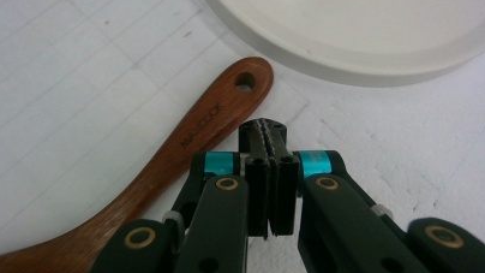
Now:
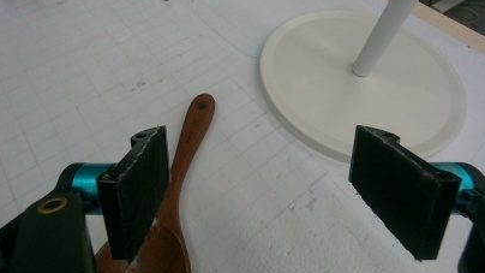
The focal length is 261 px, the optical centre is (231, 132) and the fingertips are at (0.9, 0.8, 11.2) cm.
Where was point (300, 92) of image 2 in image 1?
out of view
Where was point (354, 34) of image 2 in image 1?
out of view
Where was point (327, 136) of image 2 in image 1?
[308, 40]
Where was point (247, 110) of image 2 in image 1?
[170, 8]
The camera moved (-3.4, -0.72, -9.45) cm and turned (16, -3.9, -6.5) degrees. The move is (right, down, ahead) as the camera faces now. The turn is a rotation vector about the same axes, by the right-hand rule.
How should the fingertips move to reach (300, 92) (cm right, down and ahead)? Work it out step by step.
Match in image 1: out of view, so can't triangulate
Depth ≈ 24.8 cm
Right of the camera = (x - centre x) · depth / focal length = (300 - 231) · 24.8 / 261 = 6.6 cm
Down from the camera = (y - centre y) · depth / focal length = (92 - 132) · 24.8 / 261 = -3.8 cm
Offset = (right, down, depth) - fingertips = (6.6, -3.8, 24.8) - (0.9, 0.8, 11.2) = (5.7, -4.6, 13.6) cm
Between the fingers? no
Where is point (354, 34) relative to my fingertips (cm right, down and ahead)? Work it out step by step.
Match in image 1: out of view, so can't triangulate
Depth ≈ 29.6 cm
Right of the camera ≈ 14.0 cm
Down from the camera ≈ -11.3 cm
Offset = (right, down, depth) - fingertips = (14.0, -11.3, 29.6) - (0.9, 0.8, 11.2) = (13.1, -12.1, 18.4) cm
Between the fingers? no
